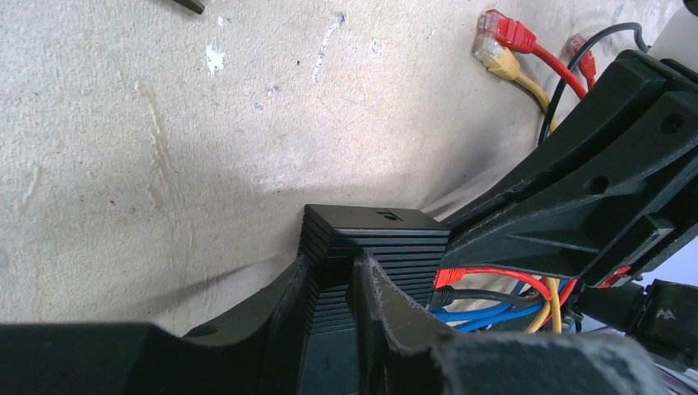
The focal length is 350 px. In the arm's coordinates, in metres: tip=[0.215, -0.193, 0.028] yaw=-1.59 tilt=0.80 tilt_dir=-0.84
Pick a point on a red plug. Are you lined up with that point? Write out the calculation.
Red plug: pixel (588, 65)
Going straight down, the gripper lands at: (335, 258)
Offset right in the image ~ 0.259 m
Offset up in the image ~ 0.084 m
Image right, in the arm's axes = (cos(yaw), sin(yaw)) = (cos(-1.59), sin(-1.59)) = (-0.019, -1.000)
Image up, in the arm's axes = (-sin(yaw), cos(yaw)) = (1.000, -0.019)
Move = offset right * image right + offset up * image up = 0.259 * (-0.019, -1.000) + 0.084 * (1.000, -0.019) = (0.079, -0.261) m
New position = tip + move = (0.215, -0.193) + (0.079, -0.261) = (0.294, -0.454) m
Distance to move = sqrt(0.079**2 + (-0.261)**2) = 0.273 m
Lined up (within 0.02 m)? 0.273 >= 0.02, so no
